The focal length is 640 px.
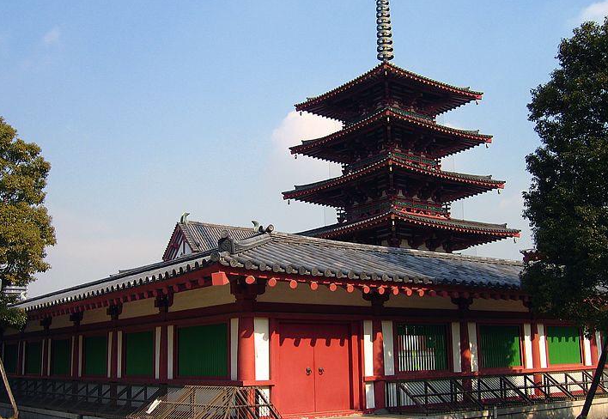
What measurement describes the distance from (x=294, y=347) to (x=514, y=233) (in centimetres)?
1841

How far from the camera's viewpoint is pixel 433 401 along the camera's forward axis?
50.2 feet

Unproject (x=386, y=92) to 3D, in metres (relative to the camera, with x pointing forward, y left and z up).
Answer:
(27.64, -3.62, 5.11)

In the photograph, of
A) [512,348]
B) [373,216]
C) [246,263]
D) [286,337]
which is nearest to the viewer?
[246,263]

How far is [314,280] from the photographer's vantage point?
493 inches

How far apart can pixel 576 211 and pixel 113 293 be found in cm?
1029

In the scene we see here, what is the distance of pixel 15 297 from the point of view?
21.5 meters

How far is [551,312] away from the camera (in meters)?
13.2

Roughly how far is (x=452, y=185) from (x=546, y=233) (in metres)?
16.2

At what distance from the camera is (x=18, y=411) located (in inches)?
801

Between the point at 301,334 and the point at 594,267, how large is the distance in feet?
20.2

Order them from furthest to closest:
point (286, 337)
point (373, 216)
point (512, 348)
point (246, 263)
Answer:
point (373, 216)
point (512, 348)
point (286, 337)
point (246, 263)

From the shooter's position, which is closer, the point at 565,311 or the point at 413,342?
the point at 565,311

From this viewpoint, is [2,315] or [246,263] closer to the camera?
[246,263]

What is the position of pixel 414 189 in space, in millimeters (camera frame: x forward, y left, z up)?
(27587, -4821, 880)

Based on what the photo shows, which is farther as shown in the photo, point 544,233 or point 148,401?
point 148,401

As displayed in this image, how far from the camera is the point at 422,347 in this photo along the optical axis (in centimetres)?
1566

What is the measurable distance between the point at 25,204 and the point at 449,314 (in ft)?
42.1

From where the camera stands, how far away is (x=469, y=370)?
16321 mm

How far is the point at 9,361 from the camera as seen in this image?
26.3m

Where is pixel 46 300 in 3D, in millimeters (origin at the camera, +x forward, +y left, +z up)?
(24081, 9578, -3381)

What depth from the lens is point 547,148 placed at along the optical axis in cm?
1332

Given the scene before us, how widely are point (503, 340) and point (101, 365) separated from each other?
11.7 m
